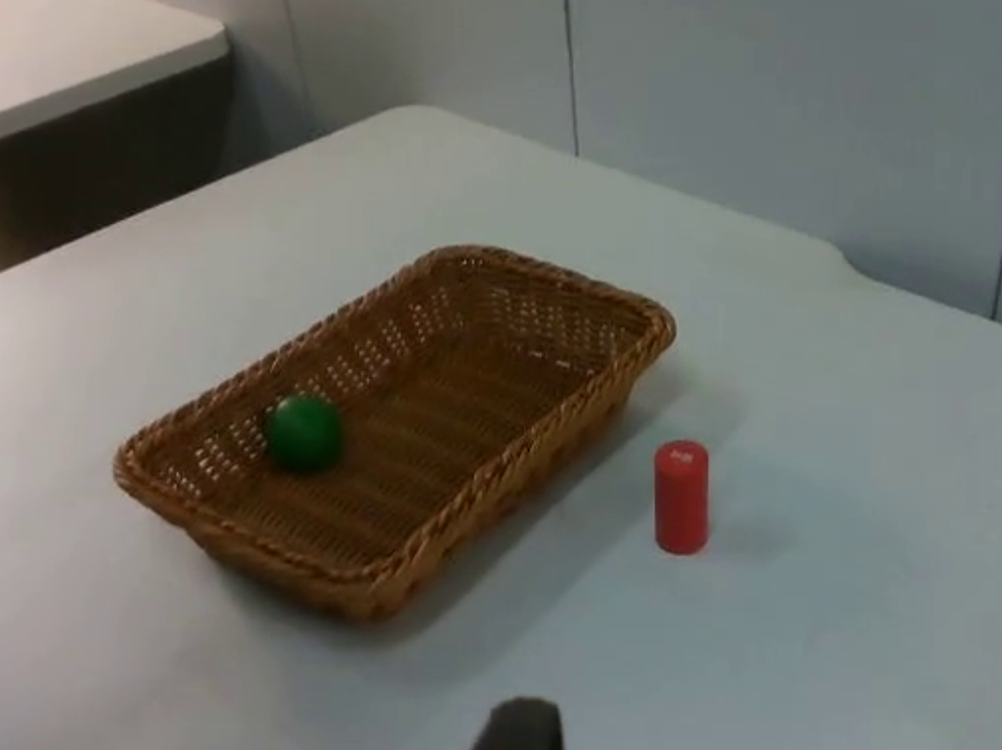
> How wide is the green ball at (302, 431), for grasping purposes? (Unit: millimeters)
42 millimeters.
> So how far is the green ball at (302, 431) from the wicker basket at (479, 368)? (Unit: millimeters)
151 millimeters.
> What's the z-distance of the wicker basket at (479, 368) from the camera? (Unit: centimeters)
81.2 centimeters.
